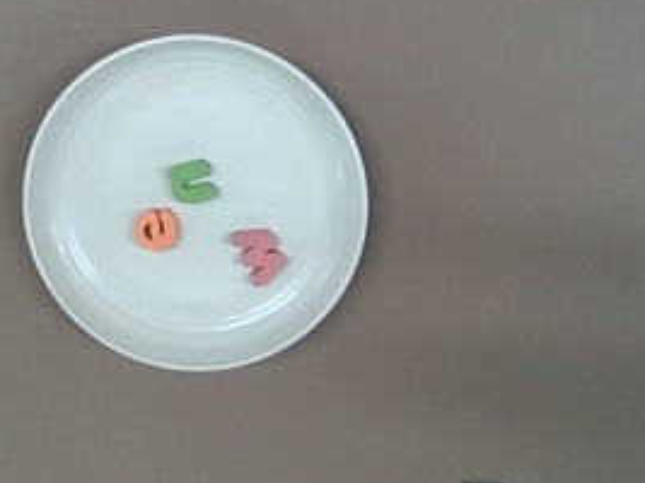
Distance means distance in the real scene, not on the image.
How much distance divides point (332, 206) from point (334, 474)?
0.176 metres

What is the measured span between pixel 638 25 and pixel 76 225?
0.348m

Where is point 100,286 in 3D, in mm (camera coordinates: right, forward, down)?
(-135, 561, 26)

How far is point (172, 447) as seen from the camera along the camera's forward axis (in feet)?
1.963

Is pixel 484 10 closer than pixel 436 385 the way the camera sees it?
Yes

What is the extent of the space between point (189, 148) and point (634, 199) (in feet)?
0.867

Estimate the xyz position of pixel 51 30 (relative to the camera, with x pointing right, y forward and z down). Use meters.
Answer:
(-0.159, 0.530, -0.124)

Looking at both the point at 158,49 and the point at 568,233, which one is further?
the point at 568,233

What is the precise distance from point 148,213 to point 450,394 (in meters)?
0.217

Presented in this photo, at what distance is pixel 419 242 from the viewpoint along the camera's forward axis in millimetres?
569

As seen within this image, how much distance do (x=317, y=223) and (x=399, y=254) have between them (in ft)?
0.179

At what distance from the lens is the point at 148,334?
0.567m

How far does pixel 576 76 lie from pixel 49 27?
1.011ft

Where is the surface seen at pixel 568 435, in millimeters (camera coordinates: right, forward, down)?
(151, 602, 119)

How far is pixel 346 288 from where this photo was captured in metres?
0.576

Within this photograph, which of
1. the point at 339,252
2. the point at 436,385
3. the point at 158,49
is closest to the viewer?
the point at 158,49

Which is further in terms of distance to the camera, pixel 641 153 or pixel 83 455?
pixel 83 455

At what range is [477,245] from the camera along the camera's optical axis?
1.872ft

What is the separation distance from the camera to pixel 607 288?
58.0 cm

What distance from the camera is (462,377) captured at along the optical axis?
1.938 ft

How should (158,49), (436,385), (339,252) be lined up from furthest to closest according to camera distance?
(436,385) > (339,252) > (158,49)

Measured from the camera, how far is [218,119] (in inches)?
21.13

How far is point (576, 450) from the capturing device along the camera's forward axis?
605mm
